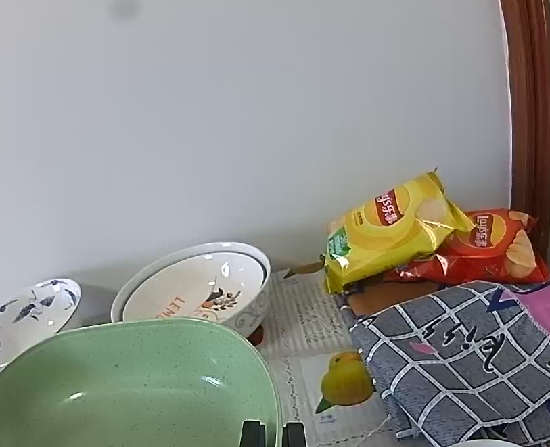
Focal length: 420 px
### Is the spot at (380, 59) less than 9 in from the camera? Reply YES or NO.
NO.

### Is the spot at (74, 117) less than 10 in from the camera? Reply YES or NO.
NO.

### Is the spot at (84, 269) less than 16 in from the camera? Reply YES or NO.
NO.

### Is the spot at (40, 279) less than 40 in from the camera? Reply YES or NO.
YES.

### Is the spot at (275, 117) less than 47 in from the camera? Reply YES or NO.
YES.

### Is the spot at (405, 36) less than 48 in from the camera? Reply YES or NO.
YES.

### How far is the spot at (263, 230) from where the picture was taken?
23.4 in.

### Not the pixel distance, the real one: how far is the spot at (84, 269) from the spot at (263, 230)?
10.6 in.

